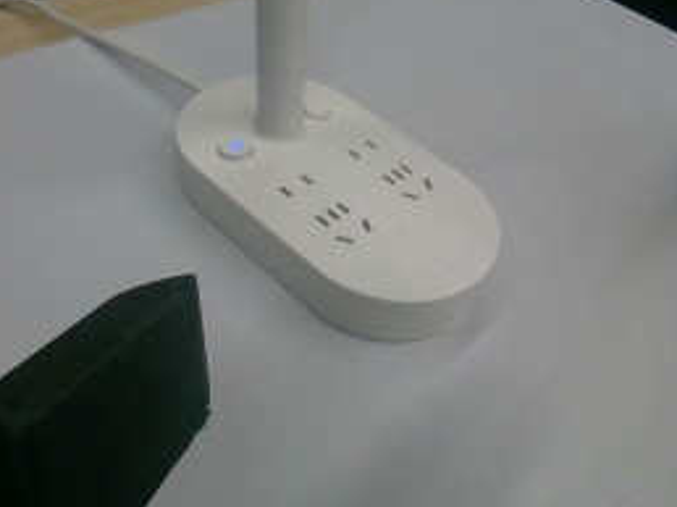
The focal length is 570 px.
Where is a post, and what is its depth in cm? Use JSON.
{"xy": [282, 35], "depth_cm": 24.3}
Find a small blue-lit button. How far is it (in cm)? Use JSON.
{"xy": [234, 148], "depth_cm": 26.8}
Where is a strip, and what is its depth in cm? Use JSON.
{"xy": [337, 211], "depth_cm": 25.8}
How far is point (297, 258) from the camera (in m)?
0.24
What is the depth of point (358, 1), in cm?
45.9
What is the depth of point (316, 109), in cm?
30.0
